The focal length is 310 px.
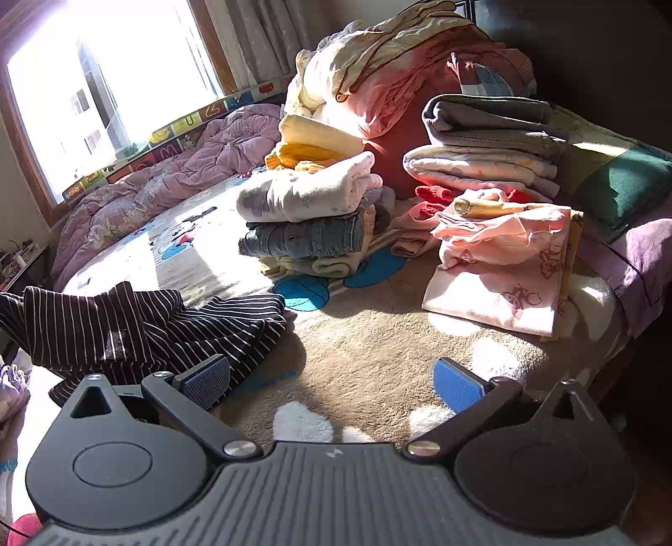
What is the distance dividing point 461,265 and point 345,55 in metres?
0.601

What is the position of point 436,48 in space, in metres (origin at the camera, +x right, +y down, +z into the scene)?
(0.251, -0.572, 0.575)

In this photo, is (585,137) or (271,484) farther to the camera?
(585,137)

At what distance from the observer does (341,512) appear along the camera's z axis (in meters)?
0.041

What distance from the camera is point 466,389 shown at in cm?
9.8

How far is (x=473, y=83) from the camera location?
501mm

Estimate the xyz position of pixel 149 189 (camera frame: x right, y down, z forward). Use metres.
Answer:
(-0.996, -0.513, 1.450)

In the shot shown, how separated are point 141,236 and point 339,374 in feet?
4.029

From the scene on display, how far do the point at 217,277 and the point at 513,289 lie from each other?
1.794ft

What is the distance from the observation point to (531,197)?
35.3cm

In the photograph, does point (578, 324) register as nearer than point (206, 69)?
Yes

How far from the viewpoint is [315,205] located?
0.457 metres

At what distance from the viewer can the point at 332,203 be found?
0.447 metres

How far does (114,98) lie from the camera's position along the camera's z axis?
4.523 feet

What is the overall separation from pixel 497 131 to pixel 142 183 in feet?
5.846

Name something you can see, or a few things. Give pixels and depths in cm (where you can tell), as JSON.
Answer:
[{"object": "striped garment", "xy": [139, 328]}, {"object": "bed", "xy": [370, 349], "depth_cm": 36.2}]

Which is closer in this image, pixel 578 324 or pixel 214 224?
pixel 578 324

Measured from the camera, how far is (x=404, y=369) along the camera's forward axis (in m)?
0.328
